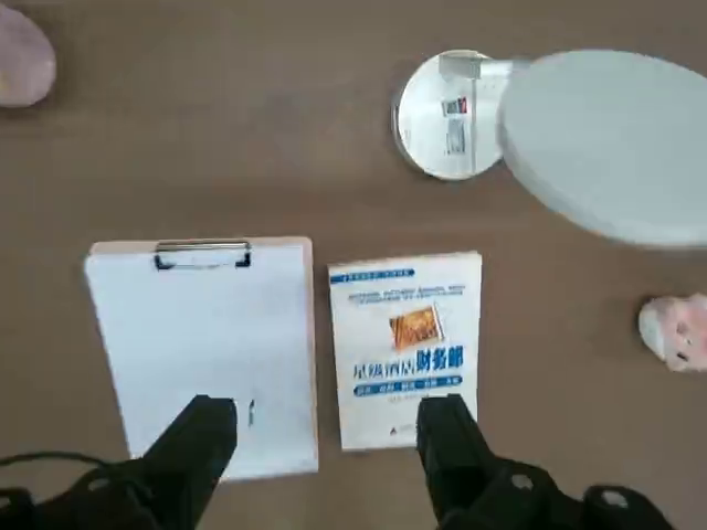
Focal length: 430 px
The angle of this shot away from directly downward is 19°.
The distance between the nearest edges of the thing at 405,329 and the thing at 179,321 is 19 millimeters.
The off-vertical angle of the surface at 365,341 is 88°.
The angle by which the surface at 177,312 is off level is 1°.
